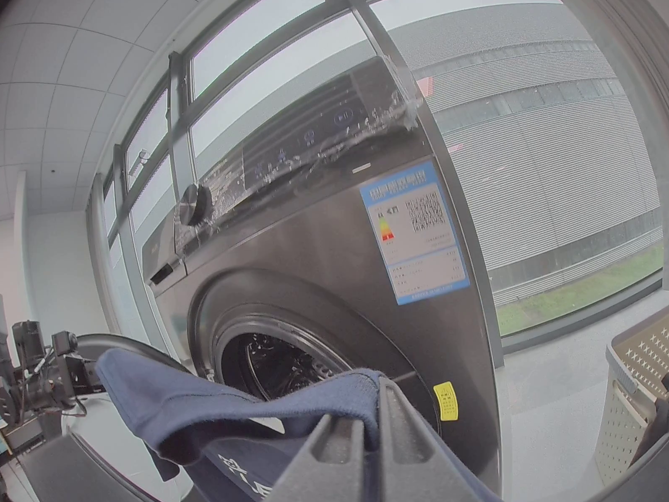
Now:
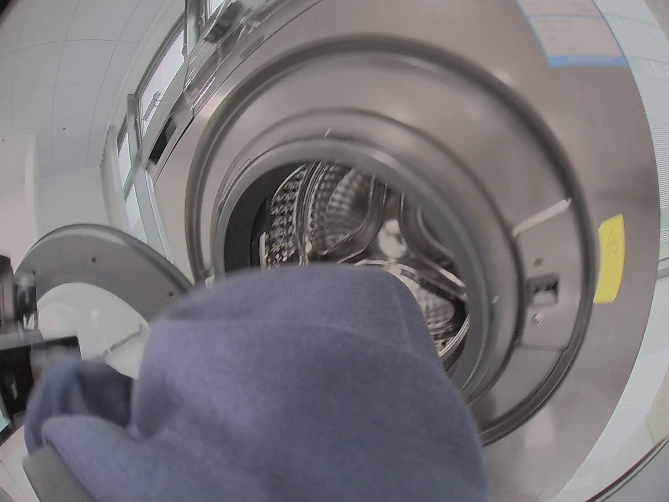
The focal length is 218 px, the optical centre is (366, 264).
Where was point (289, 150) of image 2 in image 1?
[255, 324]
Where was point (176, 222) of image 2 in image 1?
[177, 331]
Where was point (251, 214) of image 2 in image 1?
[234, 337]
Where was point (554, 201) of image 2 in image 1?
[404, 371]
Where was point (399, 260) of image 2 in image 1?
hidden
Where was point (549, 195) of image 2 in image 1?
[401, 368]
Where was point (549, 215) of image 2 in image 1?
[403, 378]
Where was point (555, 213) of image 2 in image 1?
[406, 376]
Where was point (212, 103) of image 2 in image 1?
[196, 268]
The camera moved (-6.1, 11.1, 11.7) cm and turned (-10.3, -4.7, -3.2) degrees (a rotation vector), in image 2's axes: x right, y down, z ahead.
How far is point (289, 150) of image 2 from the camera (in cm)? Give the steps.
Match in image 1: (255, 324)
Lens distortion: too large to triangulate
Depth by eye ~ 15.6 cm
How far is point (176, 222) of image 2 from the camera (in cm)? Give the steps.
Match in image 1: (177, 331)
Lens distortion: too large to triangulate
Depth by eye ~ 26.2 cm
